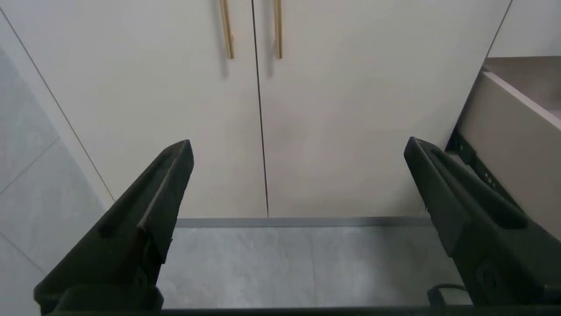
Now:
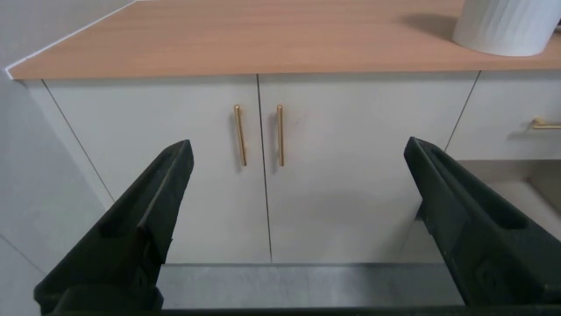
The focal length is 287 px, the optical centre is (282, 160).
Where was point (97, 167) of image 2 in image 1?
[45, 67]
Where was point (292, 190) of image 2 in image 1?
[293, 104]
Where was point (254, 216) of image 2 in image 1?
[246, 146]
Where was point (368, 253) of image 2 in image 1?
[384, 203]
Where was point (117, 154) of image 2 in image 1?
[67, 45]
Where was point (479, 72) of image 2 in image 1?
out of view
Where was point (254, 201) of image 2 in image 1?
[246, 122]
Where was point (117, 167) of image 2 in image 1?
[70, 67]
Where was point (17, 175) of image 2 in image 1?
out of view
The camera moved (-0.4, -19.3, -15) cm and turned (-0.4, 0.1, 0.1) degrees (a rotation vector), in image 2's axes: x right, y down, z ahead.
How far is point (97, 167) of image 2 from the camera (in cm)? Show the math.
Match in image 1: (45, 67)
Lens distortion: too large to triangulate
Estimated depth ≈ 67.2 cm
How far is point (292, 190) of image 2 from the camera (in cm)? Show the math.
Match in image 1: (293, 104)
Lens distortion: small
Corrected for the turn = (293, 104) rotated by (0.4, -0.1, -0.1) degrees = (292, 102)
Disparity in y = 102 - 190 = -88 px
Pixels from centre = 102 - 160 = -58 px
Depth = (focal length * move down - pixels from centre * move ahead) / disparity = (287 * (-19.3) - (-58) * (-15)) / (-88) = (-5539.1 - 870) / (-88) = -6409.1 / (-88) = 72.8 cm
